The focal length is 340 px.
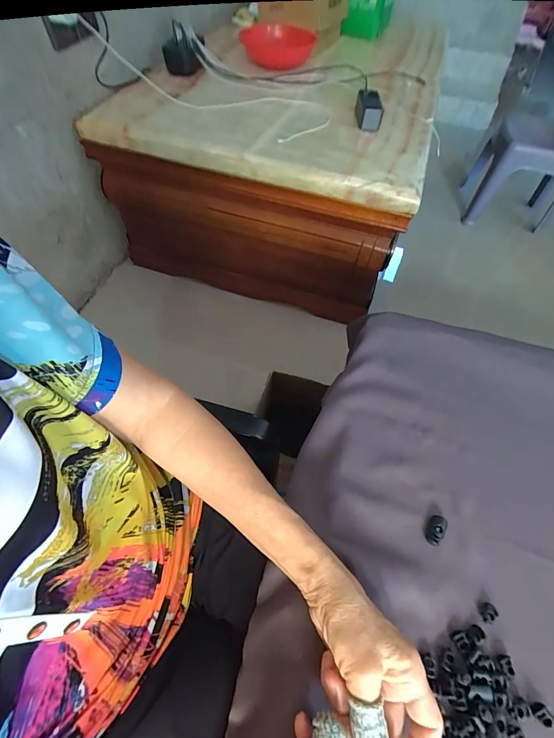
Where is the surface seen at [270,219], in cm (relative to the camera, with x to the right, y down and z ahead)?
(-2.0, -42.9, 96.3)

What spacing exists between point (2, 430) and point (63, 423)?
0.192ft

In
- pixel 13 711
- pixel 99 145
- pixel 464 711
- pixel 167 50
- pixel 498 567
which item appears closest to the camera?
pixel 13 711

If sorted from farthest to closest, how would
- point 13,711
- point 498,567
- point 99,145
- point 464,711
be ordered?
point 99,145 → point 498,567 → point 464,711 → point 13,711

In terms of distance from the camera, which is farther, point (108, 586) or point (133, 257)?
point (133, 257)

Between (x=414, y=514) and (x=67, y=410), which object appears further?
(x=414, y=514)

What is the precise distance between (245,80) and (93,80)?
0.551m

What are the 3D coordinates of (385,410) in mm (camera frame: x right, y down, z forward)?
(131, 50, 407)

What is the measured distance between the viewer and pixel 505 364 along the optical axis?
44.3 cm

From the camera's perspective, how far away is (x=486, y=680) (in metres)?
0.273

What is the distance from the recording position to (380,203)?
31.82 inches

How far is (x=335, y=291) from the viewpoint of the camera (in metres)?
1.121

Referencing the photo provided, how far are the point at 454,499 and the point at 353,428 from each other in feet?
0.415

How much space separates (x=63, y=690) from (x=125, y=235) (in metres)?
1.309

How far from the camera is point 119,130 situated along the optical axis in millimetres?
891

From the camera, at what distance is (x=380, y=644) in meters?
0.235

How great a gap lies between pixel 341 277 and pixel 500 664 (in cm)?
93.9

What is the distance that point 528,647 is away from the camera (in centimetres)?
29.3

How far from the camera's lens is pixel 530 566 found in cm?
32.4

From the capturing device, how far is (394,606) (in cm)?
30.0

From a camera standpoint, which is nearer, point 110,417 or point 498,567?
point 110,417

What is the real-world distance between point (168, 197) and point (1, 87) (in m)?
0.412

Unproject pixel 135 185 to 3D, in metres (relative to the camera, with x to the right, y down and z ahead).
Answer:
(-0.437, -0.568, 1.043)
